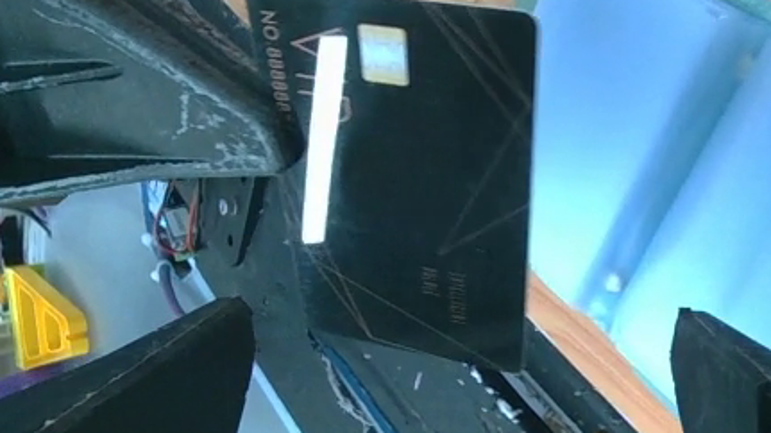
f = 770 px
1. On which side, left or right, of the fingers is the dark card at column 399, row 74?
left
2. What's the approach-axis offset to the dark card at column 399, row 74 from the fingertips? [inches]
1.1 in
